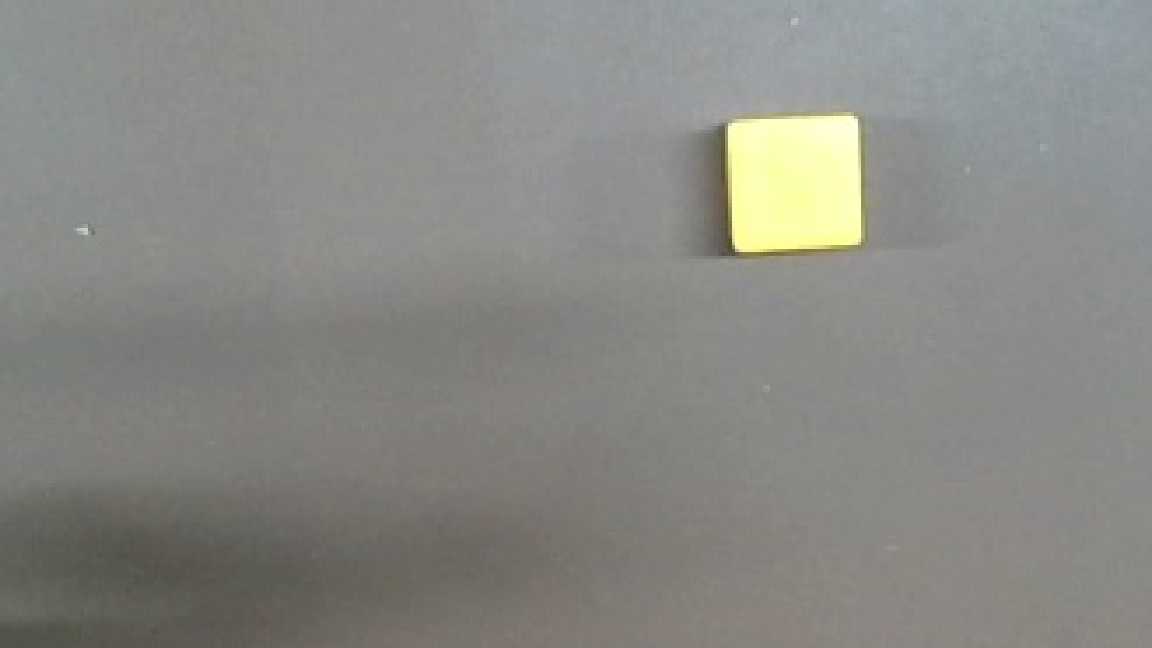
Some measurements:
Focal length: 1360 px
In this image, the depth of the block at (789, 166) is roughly 0.52m.
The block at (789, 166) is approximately 0.05m in width.
